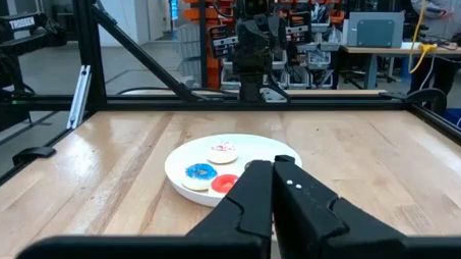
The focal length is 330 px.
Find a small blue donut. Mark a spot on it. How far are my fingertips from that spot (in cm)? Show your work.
Where the fingertips would meet: pixel (270, 167), depth ~ 10.9 cm
Small blue donut: pixel (202, 171), depth ~ 45.7 cm
Ahead = object depth - fingertip depth = 45.7 - 10.9 = 34.8 cm
Right of the fingertips ~ -6.2 cm
Down from the fingertips ~ 6.5 cm
Distance = sqrt(ahead**2 + right**2 + down**2) = sqrt(34.8**2 + (-6.2)**2 + 6.5**2) = 35.9 cm
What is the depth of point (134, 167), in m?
0.49
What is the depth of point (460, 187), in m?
0.43
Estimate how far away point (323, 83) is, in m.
2.46
